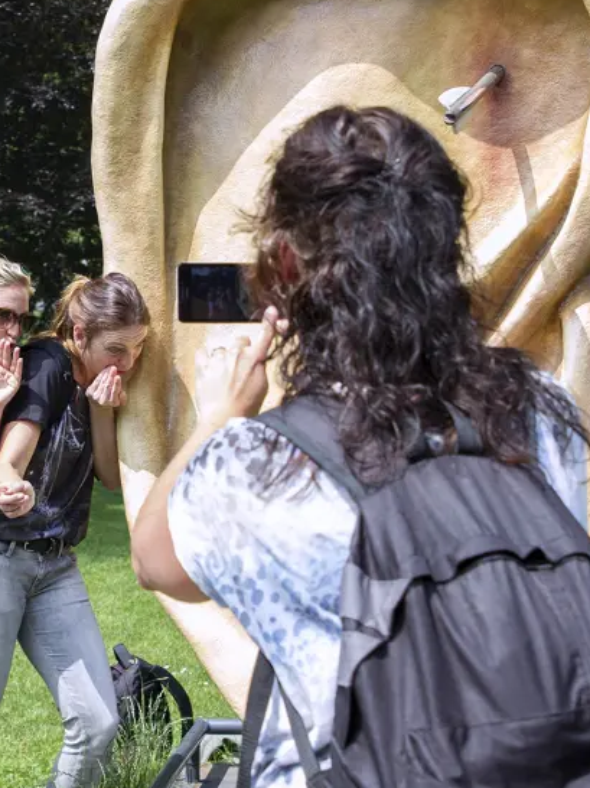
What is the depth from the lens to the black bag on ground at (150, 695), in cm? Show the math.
Edge pixels: (123, 644), (123, 731)
Real span across the view ≈ 30.4 cm
Span in pixels = 731 - 644 = 87 px
Focal length ≈ 1520 px
Depth = focal length × real span / span in pixels = 1520 × 30.4 / 87 = 531.1 cm
